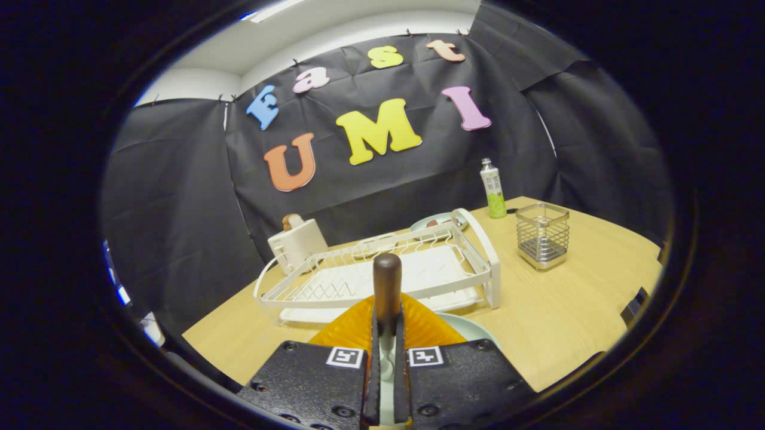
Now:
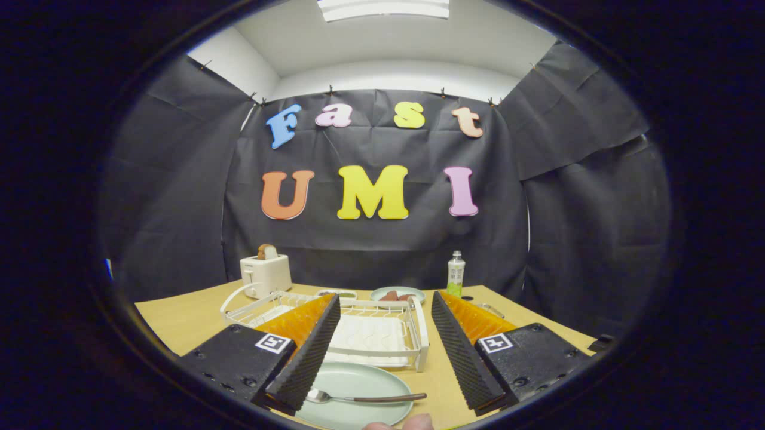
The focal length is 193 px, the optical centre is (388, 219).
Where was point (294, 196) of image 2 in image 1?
[302, 161]
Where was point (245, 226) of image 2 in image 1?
[265, 209]
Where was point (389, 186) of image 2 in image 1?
[392, 119]
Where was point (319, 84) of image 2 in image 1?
[281, 64]
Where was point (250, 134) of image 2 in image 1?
[235, 128]
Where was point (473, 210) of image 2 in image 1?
[486, 122]
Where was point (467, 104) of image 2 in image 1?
[437, 38]
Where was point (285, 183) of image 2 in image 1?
[288, 153]
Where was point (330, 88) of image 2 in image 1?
[294, 61]
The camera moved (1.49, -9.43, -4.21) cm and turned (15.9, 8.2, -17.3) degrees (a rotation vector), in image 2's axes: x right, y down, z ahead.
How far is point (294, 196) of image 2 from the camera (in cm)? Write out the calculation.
Same point in image 1: (302, 161)
Lens distortion: too large to triangulate
Estimated depth ≈ 90.8 cm
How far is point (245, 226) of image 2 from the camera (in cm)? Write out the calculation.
Same point in image 1: (265, 209)
Lens distortion: too large to triangulate
Estimated depth ≈ 83.3 cm
